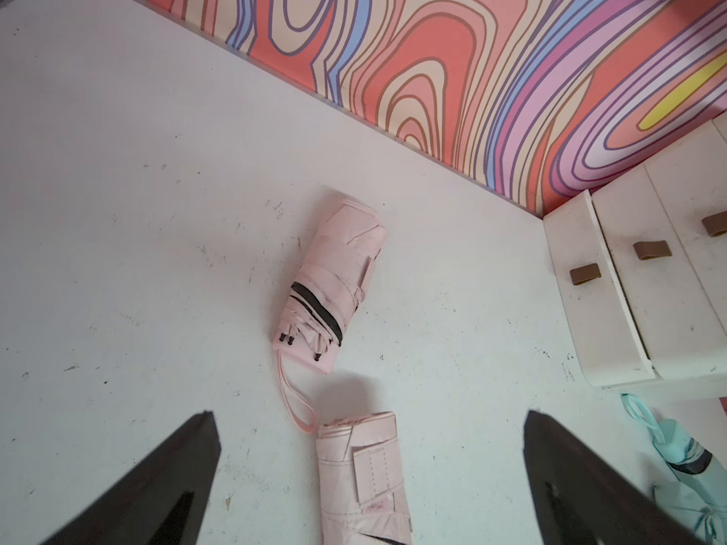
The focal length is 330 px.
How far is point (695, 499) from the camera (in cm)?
37.5
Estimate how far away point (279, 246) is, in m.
0.32
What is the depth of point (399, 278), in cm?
37.1
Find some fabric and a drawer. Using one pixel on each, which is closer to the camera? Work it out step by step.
Fabric: at (364, 505), depth: about 21.8 cm
Drawer: at (607, 343), depth: about 42.6 cm
Comparison: 21.8 < 42.6
Answer: fabric
